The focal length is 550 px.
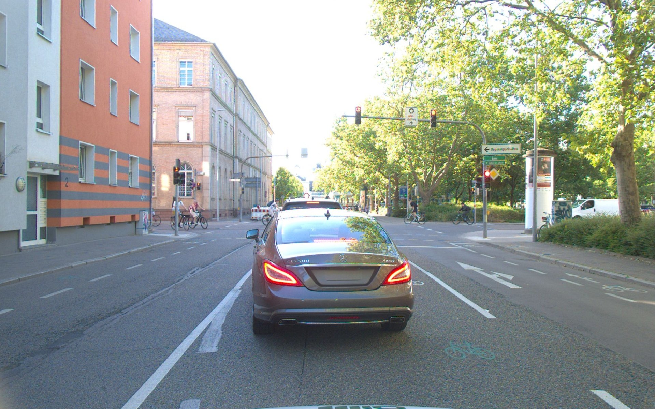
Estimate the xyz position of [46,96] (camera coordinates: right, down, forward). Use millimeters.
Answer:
(-8958, -3133, 17223)

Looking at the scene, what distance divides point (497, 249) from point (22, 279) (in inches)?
604

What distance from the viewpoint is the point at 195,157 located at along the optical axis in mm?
44150

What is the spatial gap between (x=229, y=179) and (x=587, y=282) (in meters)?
44.9

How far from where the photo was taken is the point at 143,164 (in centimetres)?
2592

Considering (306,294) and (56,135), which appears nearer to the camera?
(306,294)

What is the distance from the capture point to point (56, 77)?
17.6 m

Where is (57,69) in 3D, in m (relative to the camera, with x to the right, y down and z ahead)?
(-8.80, -4.03, 17.57)

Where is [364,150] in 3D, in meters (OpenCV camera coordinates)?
(3.81, -5.91, 66.94)

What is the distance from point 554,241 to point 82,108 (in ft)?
59.2

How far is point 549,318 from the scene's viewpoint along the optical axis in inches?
302

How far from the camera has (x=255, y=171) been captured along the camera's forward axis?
234 ft

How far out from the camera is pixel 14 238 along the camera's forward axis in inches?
606

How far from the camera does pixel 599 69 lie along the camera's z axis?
16532 millimetres

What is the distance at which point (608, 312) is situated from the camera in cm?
819

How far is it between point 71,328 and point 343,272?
3.79 metres

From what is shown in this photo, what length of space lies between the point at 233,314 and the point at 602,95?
46.3 ft

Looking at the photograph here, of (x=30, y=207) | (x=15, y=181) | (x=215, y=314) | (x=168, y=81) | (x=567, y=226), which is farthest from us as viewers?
(x=168, y=81)

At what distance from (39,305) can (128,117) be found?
658 inches

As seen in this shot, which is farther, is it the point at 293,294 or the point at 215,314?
the point at 215,314

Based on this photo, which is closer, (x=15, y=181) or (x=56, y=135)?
(x=15, y=181)

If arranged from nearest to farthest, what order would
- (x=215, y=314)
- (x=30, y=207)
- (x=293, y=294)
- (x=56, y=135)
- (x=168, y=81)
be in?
(x=293, y=294) < (x=215, y=314) < (x=30, y=207) < (x=56, y=135) < (x=168, y=81)

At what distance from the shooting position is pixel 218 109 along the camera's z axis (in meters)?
48.2
